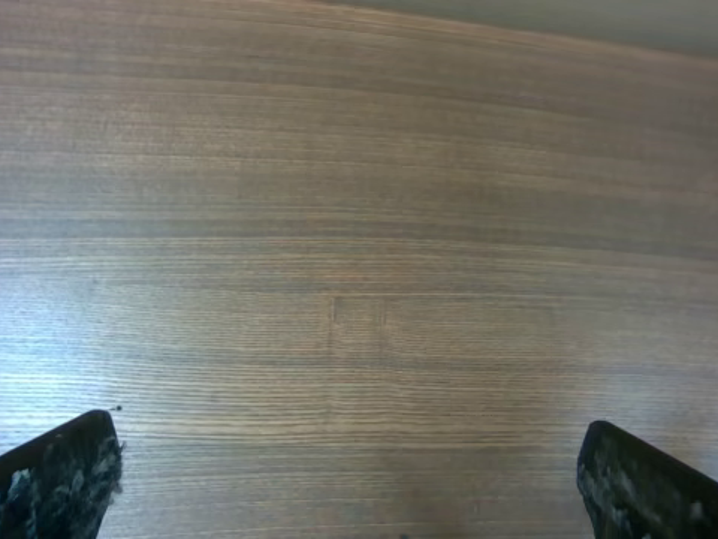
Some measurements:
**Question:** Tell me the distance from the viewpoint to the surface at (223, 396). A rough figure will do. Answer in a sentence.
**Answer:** Along the camera's viewing axis, the surface at (223, 396) is 316 millimetres out.

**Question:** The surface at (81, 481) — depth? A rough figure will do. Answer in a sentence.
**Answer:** Seen from the camera, the surface at (81, 481) lies at a depth of 83 millimetres.

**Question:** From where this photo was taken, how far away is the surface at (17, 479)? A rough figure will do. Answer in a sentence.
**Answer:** The estimated depth of the surface at (17, 479) from the camera is 67 millimetres.

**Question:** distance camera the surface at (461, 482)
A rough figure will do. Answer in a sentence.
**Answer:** The surface at (461, 482) has a depth from the camera of 320 millimetres.

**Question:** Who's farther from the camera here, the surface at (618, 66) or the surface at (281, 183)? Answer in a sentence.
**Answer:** Seen from the camera, of the surface at (618, 66) and the surface at (281, 183) the further one is the surface at (618, 66).

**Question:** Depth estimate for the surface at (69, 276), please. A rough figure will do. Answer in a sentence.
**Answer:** The camera depth at the surface at (69, 276) is 327 millimetres.

